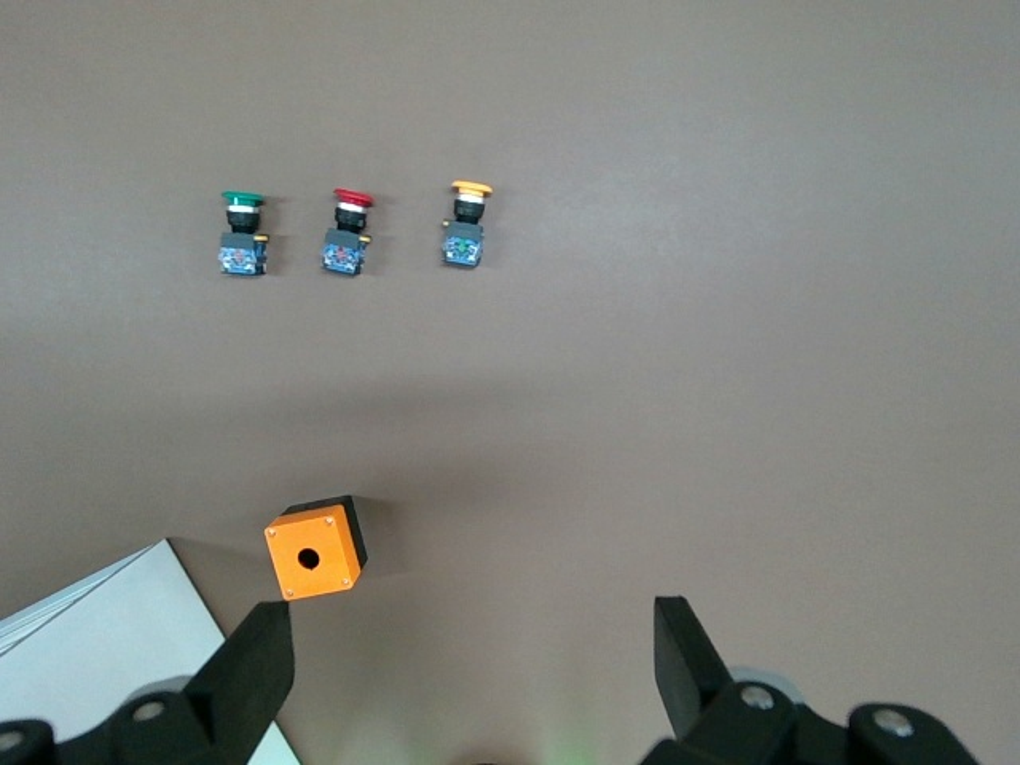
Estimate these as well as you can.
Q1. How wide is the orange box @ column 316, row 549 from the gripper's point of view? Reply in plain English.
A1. Best guess: 8.4 centimeters.

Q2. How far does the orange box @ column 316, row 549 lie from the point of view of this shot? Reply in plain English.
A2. Roughly 59.8 centimeters from the viewpoint.

